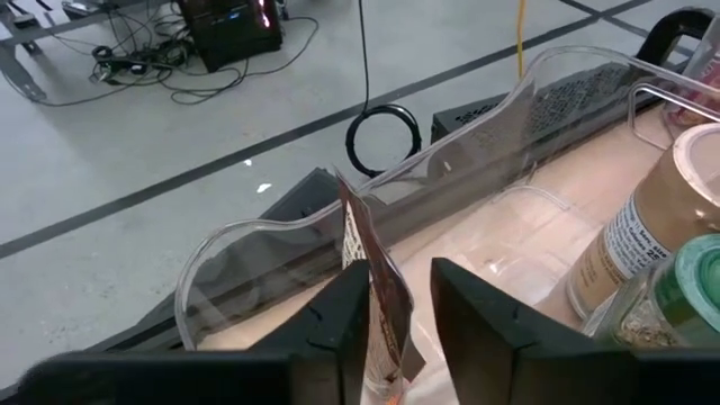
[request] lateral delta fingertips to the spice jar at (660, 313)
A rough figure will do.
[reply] Right by 0.09 meters.
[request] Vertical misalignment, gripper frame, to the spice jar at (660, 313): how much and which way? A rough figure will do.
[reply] Down by 0.02 meters.
